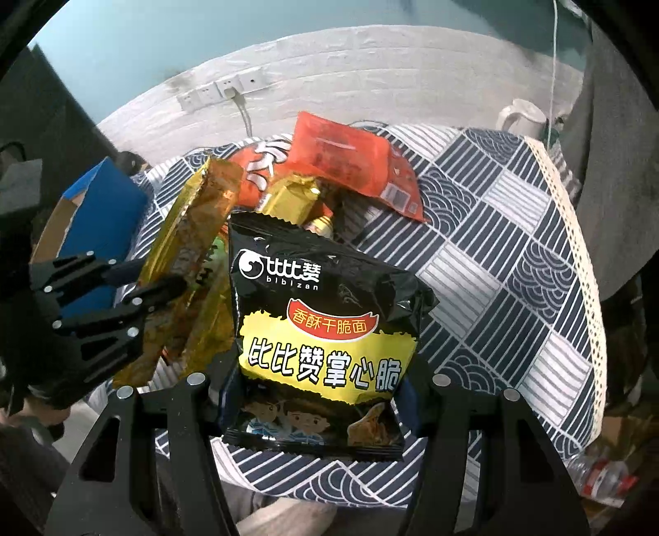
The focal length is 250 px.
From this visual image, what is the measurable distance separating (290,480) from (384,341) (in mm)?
160

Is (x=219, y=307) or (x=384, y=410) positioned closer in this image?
(x=384, y=410)

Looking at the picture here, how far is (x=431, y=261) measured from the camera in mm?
233

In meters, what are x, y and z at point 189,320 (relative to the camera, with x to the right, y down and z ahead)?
(-0.109, 0.045, 0.192)

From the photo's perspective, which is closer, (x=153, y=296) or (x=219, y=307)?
(x=153, y=296)

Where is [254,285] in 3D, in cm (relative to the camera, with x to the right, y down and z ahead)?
(-2.3, 0.7, 8.9)

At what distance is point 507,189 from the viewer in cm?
23.4

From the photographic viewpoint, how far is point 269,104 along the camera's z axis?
72.0 cm

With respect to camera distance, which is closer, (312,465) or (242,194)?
(312,465)

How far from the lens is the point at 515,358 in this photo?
17.0 centimetres

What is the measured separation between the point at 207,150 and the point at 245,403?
369 mm

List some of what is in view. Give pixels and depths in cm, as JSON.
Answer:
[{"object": "blue box", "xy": [103, 206], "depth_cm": 26.1}]

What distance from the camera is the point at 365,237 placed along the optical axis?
0.844 feet

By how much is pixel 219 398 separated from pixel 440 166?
1.015 feet

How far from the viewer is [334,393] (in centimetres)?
8.1

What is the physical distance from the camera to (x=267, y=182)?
0.226 meters

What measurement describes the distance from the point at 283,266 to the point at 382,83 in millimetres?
796

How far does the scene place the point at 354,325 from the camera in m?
0.084
